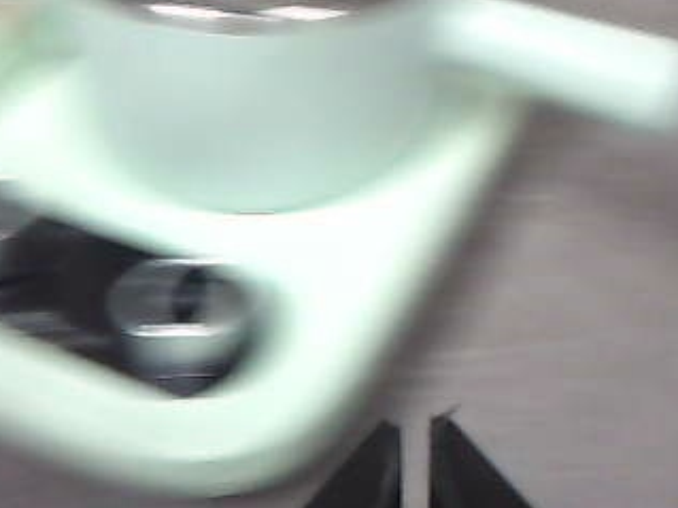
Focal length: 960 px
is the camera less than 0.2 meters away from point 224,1 no
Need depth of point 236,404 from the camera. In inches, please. 11.5 inches
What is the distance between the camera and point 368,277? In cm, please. 32.6 centimeters
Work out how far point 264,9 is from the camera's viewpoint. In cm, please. 28.5 centimeters
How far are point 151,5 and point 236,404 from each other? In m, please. 0.123 meters
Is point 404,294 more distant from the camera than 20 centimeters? yes
